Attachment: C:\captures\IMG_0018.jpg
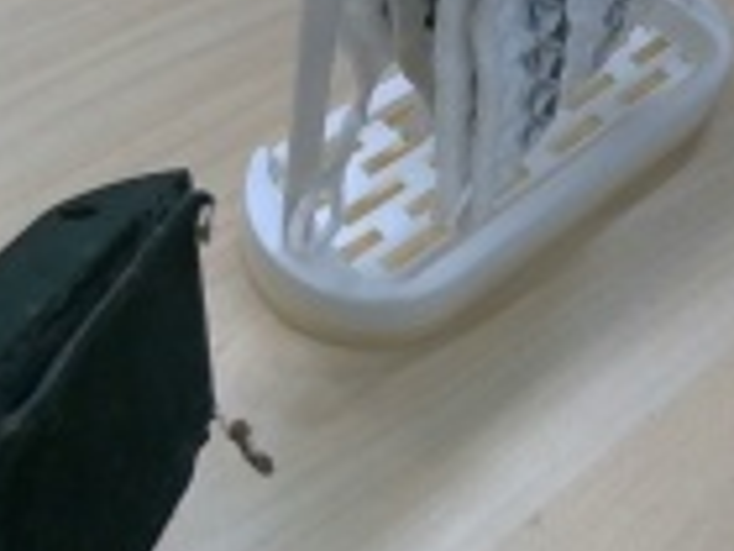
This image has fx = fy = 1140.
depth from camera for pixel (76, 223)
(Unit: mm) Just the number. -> 91
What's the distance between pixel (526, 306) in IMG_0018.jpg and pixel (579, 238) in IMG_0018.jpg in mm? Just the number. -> 29
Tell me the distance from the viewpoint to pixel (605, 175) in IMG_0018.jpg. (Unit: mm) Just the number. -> 313
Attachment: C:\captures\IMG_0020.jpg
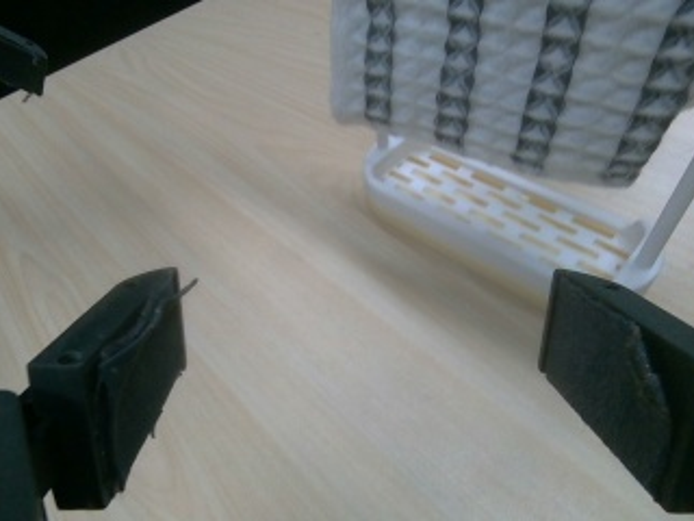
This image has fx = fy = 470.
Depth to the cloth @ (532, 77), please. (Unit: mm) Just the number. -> 180
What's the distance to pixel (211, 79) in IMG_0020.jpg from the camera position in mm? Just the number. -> 425
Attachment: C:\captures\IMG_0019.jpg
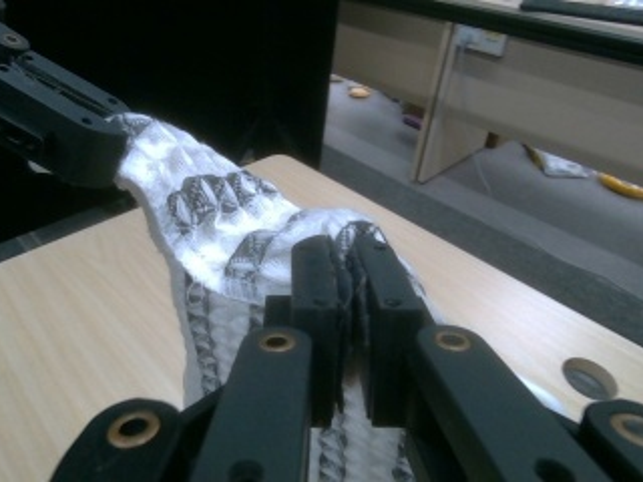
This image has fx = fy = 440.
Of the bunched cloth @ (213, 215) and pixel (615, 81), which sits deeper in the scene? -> pixel (615, 81)
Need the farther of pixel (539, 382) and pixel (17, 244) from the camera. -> pixel (17, 244)
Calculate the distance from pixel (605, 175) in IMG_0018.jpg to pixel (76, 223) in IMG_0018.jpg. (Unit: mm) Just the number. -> 240
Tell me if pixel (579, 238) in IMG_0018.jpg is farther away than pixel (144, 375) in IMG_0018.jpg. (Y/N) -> Y
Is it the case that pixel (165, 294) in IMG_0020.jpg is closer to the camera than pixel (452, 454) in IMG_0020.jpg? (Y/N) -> Y
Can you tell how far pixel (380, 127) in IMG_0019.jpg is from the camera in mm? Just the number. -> 2347
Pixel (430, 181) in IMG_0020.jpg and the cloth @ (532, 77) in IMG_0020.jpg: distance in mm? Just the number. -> 117
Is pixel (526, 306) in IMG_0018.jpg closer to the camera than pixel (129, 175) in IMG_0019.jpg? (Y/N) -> N
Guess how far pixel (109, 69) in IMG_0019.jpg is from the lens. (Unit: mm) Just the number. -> 1106
